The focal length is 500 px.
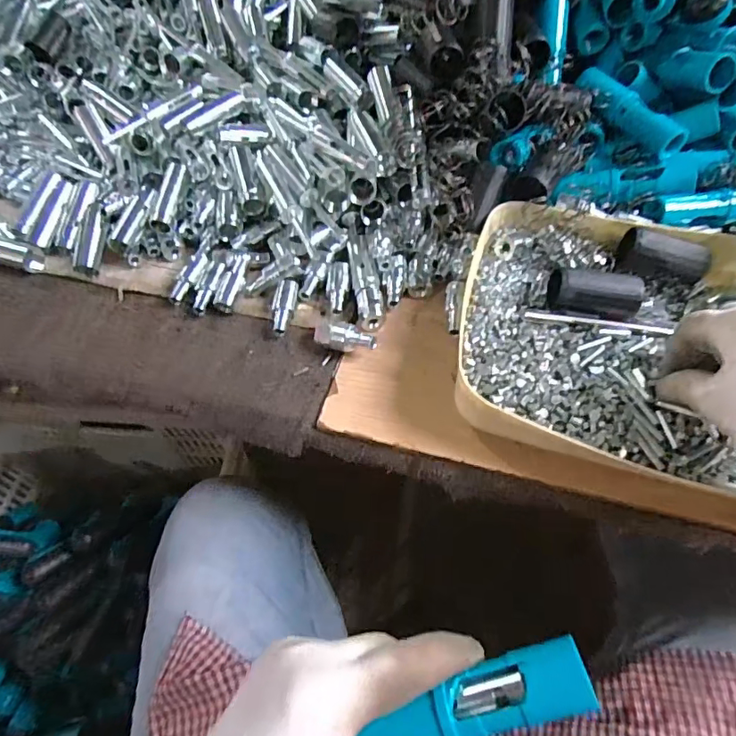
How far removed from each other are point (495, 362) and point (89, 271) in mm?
377

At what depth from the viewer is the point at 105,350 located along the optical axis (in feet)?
1.387

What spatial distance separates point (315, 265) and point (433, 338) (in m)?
0.130

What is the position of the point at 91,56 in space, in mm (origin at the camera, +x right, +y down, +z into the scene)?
(-354, -399, 645)

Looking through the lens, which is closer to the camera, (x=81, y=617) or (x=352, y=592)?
(x=81, y=617)

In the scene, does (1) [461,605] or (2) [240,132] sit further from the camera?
(1) [461,605]

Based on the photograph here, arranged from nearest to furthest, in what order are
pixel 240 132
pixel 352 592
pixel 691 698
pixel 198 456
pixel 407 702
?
pixel 407 702 → pixel 691 698 → pixel 240 132 → pixel 198 456 → pixel 352 592

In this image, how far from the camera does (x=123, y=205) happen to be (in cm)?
48.3

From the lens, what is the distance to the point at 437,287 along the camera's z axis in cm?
45.0

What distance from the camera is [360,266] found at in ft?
1.474

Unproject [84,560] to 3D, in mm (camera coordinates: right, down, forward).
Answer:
(-350, 238, 622)

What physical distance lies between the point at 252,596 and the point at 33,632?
14.91 inches

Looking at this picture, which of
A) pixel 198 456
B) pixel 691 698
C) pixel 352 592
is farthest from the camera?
pixel 352 592

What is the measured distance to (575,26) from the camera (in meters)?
0.505

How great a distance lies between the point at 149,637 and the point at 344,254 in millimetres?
387

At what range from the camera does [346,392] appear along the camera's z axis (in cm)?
39.4

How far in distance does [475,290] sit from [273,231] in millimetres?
209

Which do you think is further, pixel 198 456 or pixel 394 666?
pixel 198 456

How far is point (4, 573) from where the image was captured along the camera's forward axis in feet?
2.188

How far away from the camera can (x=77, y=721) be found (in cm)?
61.9

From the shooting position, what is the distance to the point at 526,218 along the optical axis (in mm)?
427

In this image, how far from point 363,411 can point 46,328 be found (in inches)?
11.89

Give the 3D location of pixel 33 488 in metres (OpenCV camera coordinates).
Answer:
(-0.551, 0.199, 0.829)
